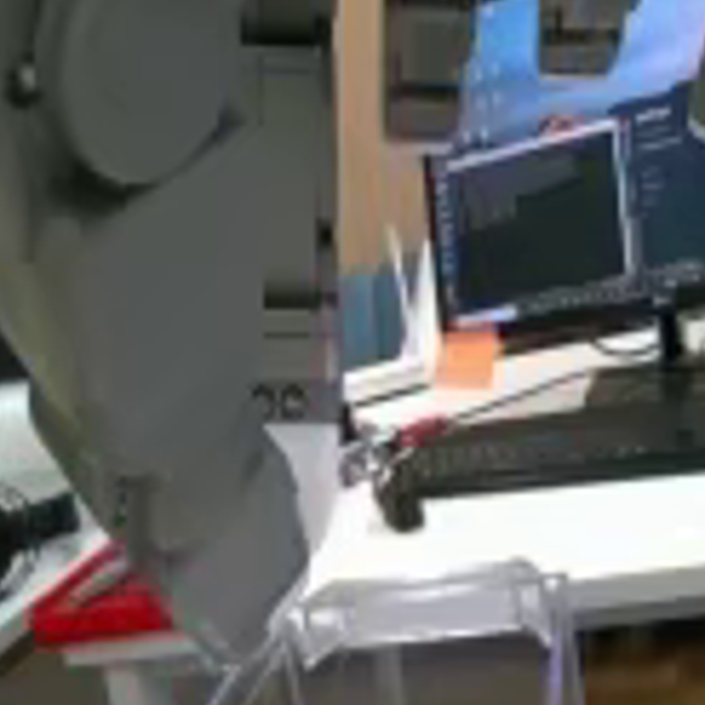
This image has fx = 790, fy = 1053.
camera to pixel 438,472 distance pls 77.6 cm.
Am I right that pixel 490,60 is closer to the camera than pixel 570,363, or not? Return a boolean. True
Estimate the distance between the camera and pixel 684,111. 82.7 cm.
Give the depth of pixel 633,128 relative to the camera. 85.2 cm.
For this image, determine the depth of pixel 398,174. 247.5 cm.
How far off is pixel 684,111 from pixel 633,128? 5.6 cm.
Find the distance between pixel 627,249 and the camera. 85.6 cm.
